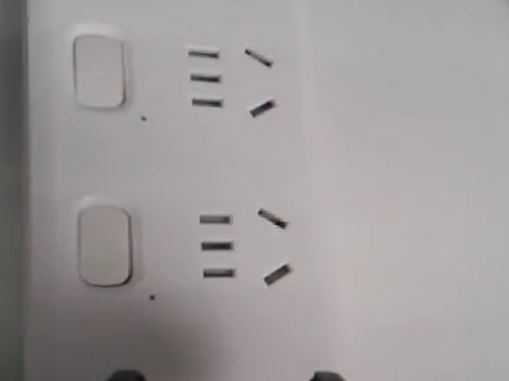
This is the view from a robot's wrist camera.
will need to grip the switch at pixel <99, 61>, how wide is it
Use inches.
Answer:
0.4 inches
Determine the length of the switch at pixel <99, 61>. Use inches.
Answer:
0.7 inches
